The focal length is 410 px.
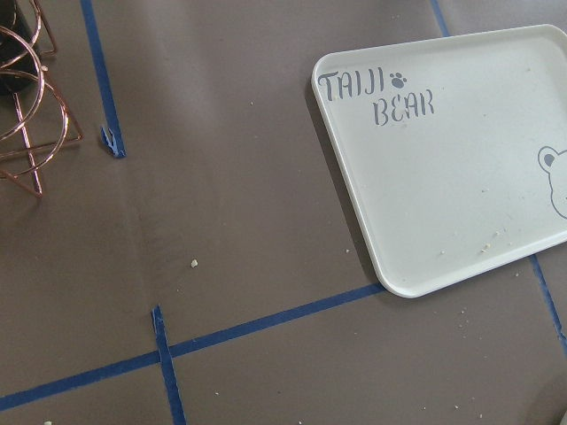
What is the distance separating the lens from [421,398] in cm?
39.0

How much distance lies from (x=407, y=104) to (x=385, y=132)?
0.153 feet

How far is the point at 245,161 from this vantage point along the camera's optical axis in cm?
39.7

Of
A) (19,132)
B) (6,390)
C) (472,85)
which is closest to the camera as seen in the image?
(6,390)

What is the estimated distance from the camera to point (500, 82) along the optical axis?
0.500 meters

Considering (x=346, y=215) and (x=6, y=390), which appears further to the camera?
(x=346, y=215)

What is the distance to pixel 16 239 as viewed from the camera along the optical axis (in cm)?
33.3

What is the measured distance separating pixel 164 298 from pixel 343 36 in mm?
335

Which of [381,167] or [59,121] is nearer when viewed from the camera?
[59,121]

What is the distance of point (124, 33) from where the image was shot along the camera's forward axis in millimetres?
394

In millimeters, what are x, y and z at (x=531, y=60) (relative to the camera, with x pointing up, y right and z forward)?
(196, 314, 522)

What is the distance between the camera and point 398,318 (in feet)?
1.318

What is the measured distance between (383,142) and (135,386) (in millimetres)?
330

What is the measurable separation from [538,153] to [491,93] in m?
0.091

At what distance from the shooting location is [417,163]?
1.460 feet

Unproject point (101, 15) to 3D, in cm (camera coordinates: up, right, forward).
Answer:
(19.1, -17.4, 39.2)

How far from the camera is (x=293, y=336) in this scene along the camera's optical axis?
14.65 inches

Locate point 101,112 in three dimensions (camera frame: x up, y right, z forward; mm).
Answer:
(92, -165, 372)

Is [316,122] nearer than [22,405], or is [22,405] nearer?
[22,405]

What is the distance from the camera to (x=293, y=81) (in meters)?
0.429

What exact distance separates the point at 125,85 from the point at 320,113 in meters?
0.191

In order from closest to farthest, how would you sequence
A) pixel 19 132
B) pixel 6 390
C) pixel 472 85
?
pixel 6 390, pixel 19 132, pixel 472 85

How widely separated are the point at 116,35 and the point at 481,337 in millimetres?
468
